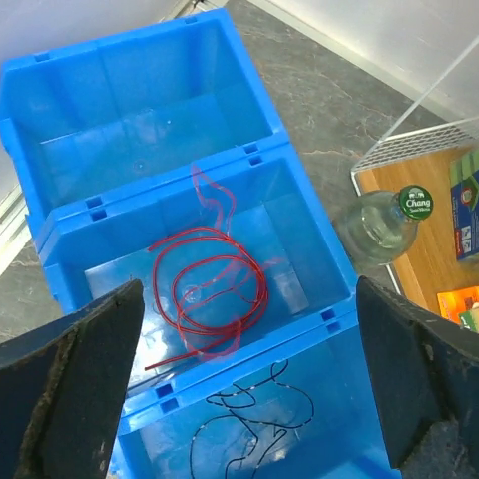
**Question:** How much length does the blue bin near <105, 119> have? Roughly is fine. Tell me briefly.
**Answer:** 238 mm.

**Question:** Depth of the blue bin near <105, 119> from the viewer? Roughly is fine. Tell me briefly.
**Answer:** Close to 428 mm.

